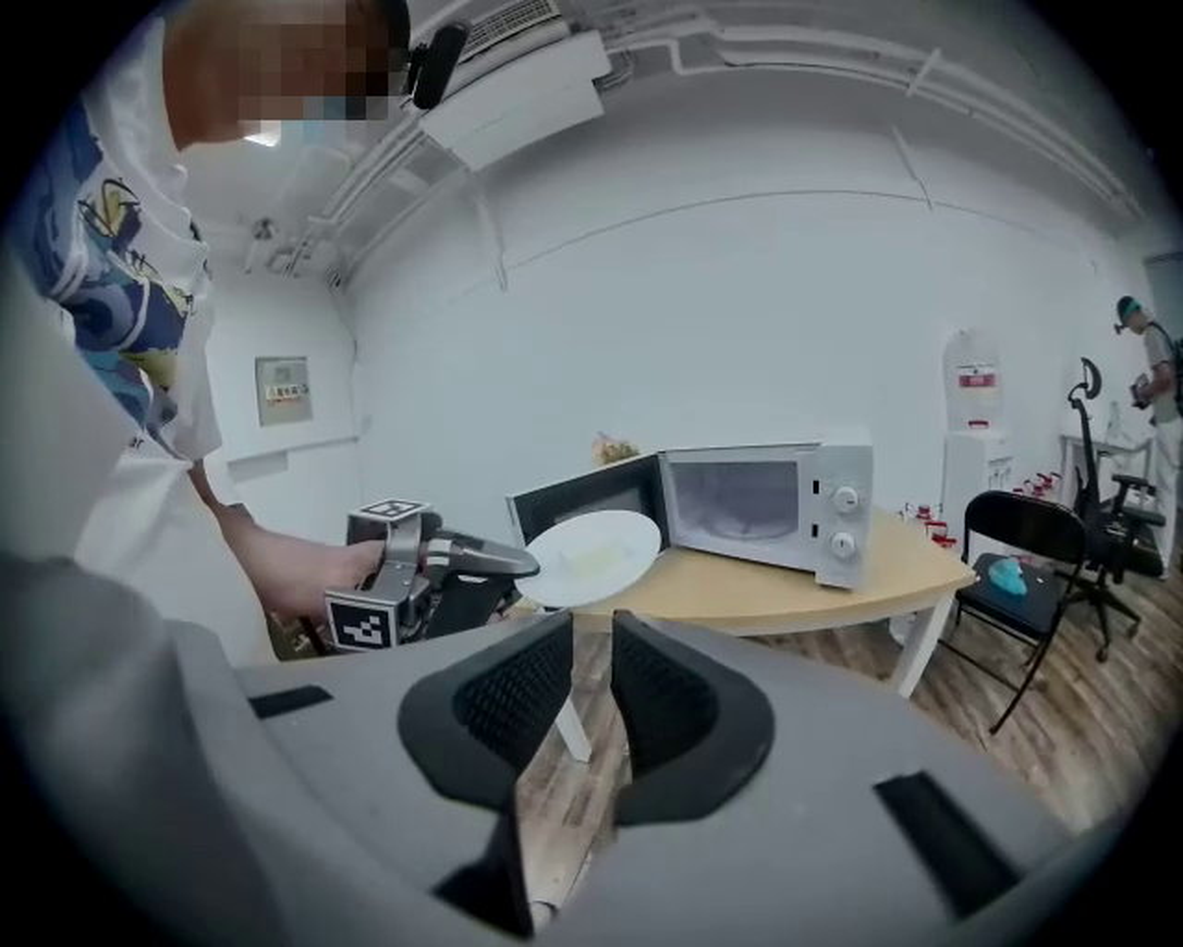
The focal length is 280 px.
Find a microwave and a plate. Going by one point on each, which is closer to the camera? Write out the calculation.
Microwave: pixel (782, 504), depth ≈ 51.7 cm
Plate: pixel (588, 557), depth ≈ 26.7 cm
Depths: 26.7 < 51.7
Closer to the camera: plate
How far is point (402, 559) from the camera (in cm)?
19.5
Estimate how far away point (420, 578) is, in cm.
19.5
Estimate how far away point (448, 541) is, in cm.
24.1
